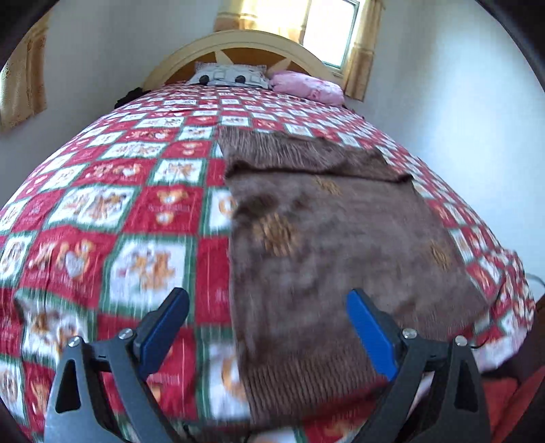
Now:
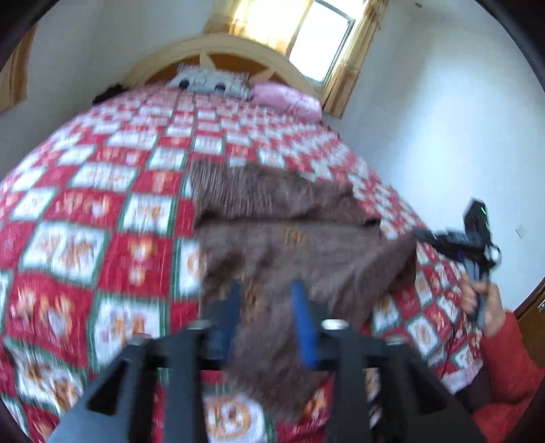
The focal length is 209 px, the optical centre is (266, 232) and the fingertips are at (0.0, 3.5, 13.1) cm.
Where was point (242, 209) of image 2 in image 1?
[273, 162]
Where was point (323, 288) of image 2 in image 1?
[364, 231]
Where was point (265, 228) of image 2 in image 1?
[297, 178]
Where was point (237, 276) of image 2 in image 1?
[271, 214]
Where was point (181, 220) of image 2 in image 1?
[212, 173]
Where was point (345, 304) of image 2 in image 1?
[389, 248]
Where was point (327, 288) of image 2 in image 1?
[368, 232]
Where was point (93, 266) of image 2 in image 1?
[120, 213]
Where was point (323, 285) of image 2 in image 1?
[364, 229]
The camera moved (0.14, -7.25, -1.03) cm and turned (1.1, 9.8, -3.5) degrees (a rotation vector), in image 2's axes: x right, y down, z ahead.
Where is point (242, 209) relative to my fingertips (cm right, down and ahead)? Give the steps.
In image 1: (273, 162)
Lens distortion: small
With the camera's turn undone = (273, 162) rotated by (-1.1, -9.8, 3.5) degrees = (241, 165)
Shift in y = 165 - 209 = -44 px
Pixels from centre = 165 - 232 = -67 px
Depth = (focal length * move down - pixels from centre * move ahead) / shift = (209 * (-7.25) - (-67) * (-1.03)) / (-44) = (-1515.25 - 69.01) / (-44) = -1584.26 / (-44) = 36.0 cm
Right of the camera = (x - centre x) * depth / focal length = (242 - 266) * 36.0 / 209 = -4.1 cm
Down from the camera = (y - centre y) * depth / focal length = (209 - 232) * 36.0 / 209 = -4.0 cm
Offset = (right, down, depth) - fingertips = (-4.1, -4.0, 36.0) - (0.0, 3.5, 13.1) = (-4.1, -7.5, 22.9) cm
Would the fingertips close on that exact spot? no
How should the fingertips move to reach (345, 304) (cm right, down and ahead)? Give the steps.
In image 1: (389, 248)
Lens distortion: too large to triangulate
Depth by eye: about 25.6 cm
Right of the camera: about 10.7 cm
Down from the camera: about 9.7 cm
Offset = (right, down, depth) - fingertips = (10.7, 9.7, 25.6) - (0.0, 3.5, 13.1) = (10.7, 6.2, 12.5) cm
Would the fingertips close on that exact spot? no
